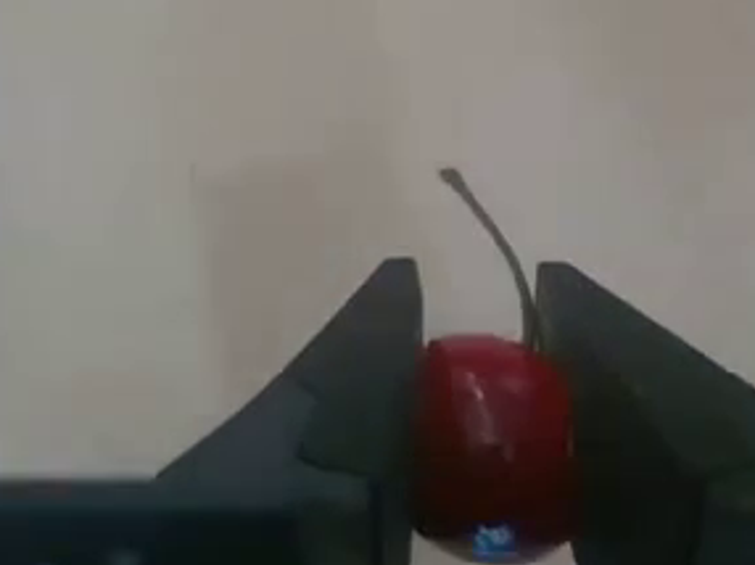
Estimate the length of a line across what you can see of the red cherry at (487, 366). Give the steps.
Actual span ≈ 1.4 cm
Opposite edges: (421, 366), (555, 366)
Span in pixels = 555 - 421 = 134 px
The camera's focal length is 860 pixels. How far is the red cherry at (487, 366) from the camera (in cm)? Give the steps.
Distance from the camera = focal length * actual span / span in pixels = 860 * 1.4 / 134 = 9.0 cm
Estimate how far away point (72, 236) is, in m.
0.192
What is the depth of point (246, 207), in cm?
18.9
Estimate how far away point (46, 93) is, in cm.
20.3
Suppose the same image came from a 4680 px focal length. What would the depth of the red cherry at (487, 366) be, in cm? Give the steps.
Distance from the camera = focal length * actual span / span in pixels = 4680 * 1.4 / 134 = 48.9 cm
